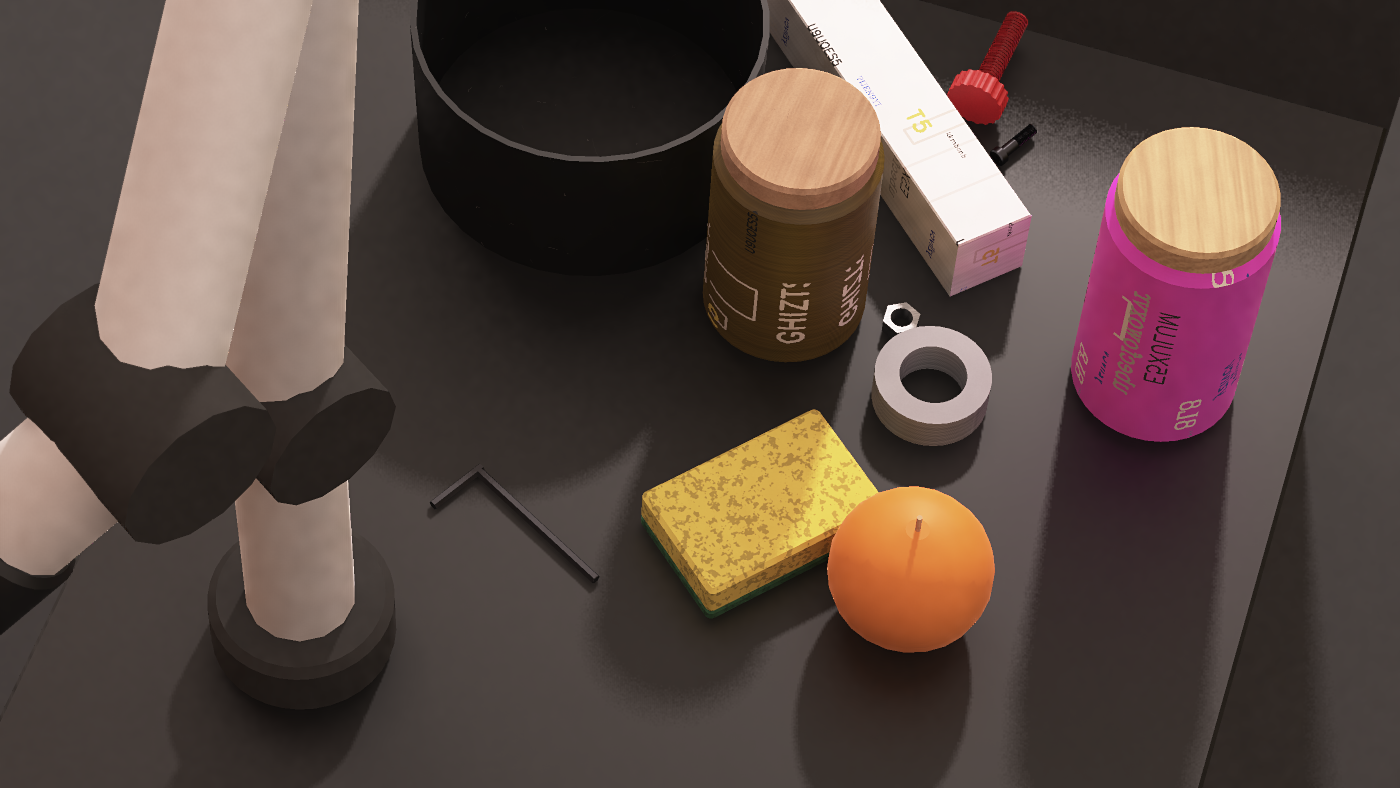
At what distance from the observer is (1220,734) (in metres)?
2.622

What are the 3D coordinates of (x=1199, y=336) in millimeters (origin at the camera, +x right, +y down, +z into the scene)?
(225, -26, 1732)

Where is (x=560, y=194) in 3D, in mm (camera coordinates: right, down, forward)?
(-65, -93, 1794)

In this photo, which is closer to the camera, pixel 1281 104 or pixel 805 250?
pixel 805 250

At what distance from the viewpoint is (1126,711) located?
5.681 ft

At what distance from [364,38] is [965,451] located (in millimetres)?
377

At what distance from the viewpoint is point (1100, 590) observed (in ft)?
5.793

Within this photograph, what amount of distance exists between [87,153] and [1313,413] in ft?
3.016

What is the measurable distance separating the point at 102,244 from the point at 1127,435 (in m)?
1.193

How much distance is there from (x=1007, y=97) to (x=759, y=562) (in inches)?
11.92

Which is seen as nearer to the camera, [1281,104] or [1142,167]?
[1142,167]

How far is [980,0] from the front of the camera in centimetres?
249.6

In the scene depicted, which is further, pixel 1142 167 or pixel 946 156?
pixel 946 156

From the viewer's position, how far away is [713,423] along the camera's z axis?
1.807 m

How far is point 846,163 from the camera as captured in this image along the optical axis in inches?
67.83

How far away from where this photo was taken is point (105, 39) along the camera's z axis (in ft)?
9.550

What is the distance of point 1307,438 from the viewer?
2.757 meters

